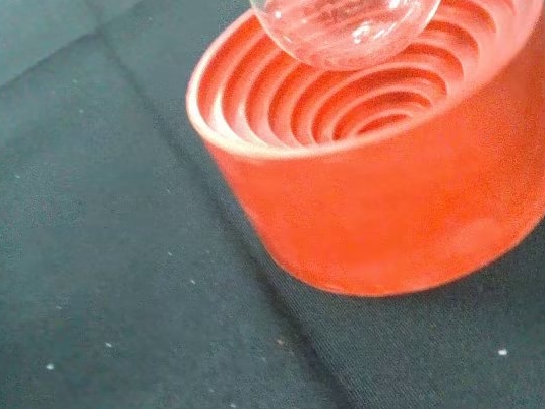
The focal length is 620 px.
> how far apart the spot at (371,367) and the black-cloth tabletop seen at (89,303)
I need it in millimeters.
Around 101 mm, point to point.
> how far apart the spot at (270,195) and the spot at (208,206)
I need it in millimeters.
Around 72 mm, point to point.
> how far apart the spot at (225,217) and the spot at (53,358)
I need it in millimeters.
Around 69 mm, point to point.
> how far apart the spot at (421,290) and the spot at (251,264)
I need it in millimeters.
Around 54 mm, point to point.
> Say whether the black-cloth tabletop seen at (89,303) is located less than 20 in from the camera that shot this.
Yes.
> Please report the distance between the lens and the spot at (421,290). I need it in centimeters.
The spot at (421,290) sits about 15.8 cm away.
